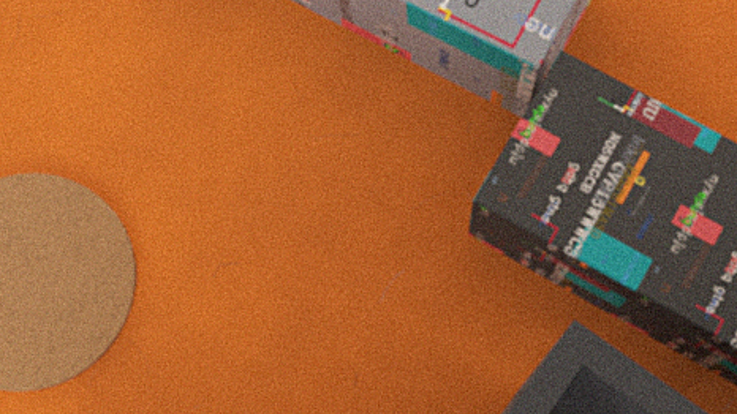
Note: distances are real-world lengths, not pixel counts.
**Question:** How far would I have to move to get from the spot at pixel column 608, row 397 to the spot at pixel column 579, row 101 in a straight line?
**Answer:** 18.5 cm.

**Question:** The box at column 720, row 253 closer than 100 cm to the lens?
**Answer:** Yep.

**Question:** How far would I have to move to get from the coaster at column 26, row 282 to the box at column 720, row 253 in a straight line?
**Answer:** 30.8 cm.

